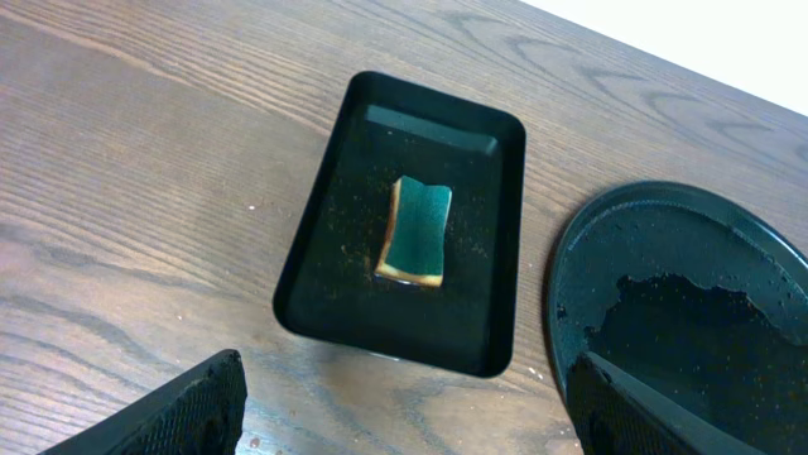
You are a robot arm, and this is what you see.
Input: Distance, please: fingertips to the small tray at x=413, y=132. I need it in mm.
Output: Around 366mm to the small tray at x=413, y=132.
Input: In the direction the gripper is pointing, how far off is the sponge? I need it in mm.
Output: Estimated 225mm.
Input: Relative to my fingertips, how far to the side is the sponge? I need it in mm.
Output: It comes to 3mm to the right.
